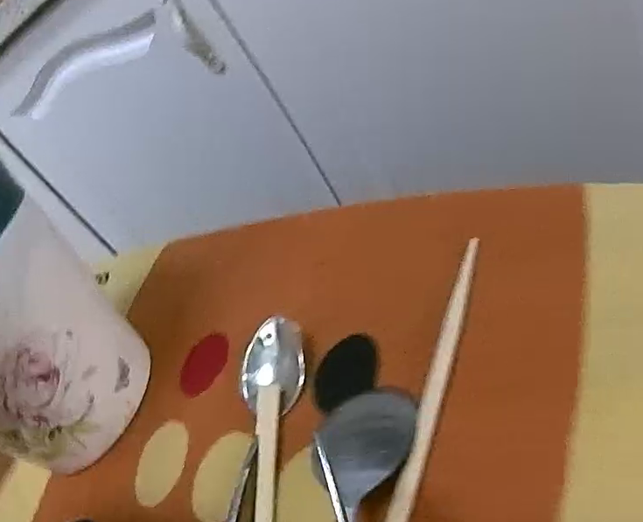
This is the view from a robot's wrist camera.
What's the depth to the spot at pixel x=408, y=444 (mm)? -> Looks like 168 mm.
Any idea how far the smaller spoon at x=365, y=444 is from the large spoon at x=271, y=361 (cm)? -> Just about 5.6 cm.
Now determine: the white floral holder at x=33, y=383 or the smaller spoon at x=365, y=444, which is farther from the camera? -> The white floral holder is further.
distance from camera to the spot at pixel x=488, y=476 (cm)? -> Maybe 15.1 cm.
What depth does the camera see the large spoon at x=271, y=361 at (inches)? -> Close to 8.3 in.
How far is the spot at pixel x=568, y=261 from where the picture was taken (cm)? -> Somewhere near 19.9 cm.
